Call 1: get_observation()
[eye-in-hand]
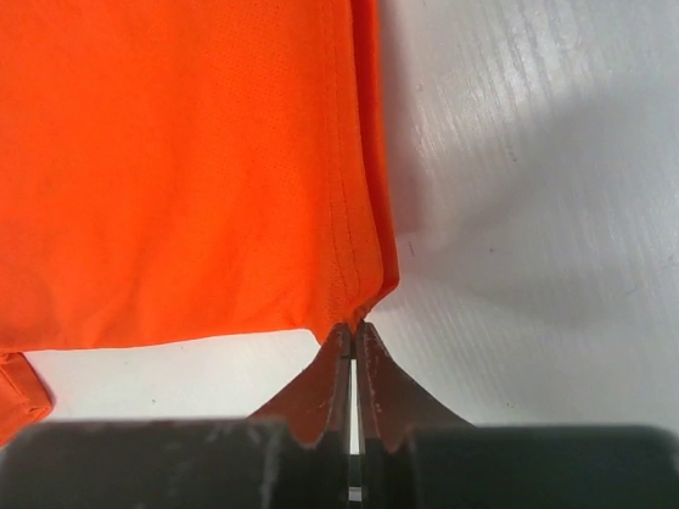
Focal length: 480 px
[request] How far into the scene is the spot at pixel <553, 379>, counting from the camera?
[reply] Approximately 157 millimeters.
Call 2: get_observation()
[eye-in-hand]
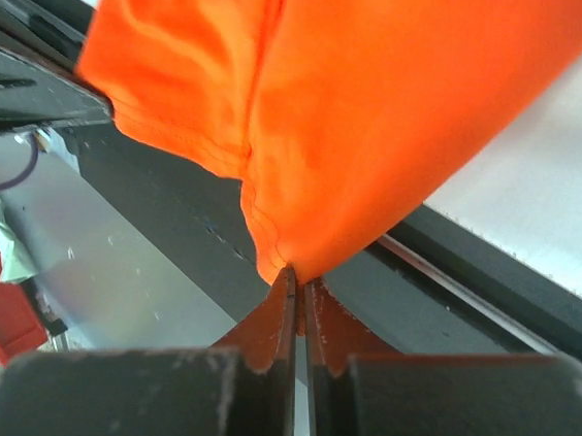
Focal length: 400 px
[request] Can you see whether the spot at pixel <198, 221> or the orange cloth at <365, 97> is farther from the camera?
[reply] The spot at pixel <198, 221>.
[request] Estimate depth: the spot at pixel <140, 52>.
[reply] Approximately 207 millimeters.
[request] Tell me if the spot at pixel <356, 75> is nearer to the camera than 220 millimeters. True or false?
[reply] True.
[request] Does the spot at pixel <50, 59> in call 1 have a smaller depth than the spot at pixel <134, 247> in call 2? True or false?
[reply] True.
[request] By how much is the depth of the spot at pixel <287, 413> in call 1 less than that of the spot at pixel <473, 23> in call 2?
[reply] 52 millimeters.
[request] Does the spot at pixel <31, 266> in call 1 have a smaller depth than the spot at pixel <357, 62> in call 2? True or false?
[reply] False.
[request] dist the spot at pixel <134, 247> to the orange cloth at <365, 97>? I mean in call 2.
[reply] Approximately 298 millimeters.
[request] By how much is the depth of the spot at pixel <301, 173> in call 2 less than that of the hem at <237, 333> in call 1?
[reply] 55 millimeters.
